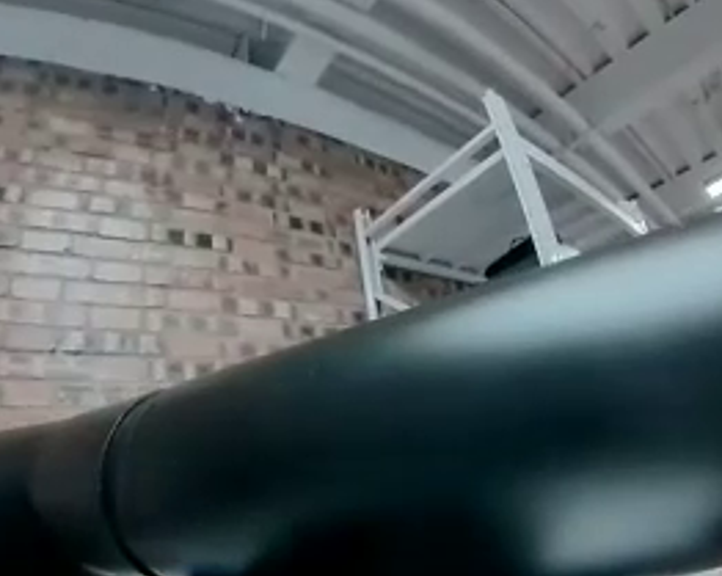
more distant of the spot at pixel (271, 285) / the spot at pixel (103, 389) ... The spot at pixel (271, 285)
the spot at pixel (260, 221) depth estimate ... 1.3m
range the spot at pixel (657, 186) to the spot at pixel (260, 221) ... 3.7m
distance the spot at pixel (241, 340) to the spot at pixel (632, 103) ... 2.4m
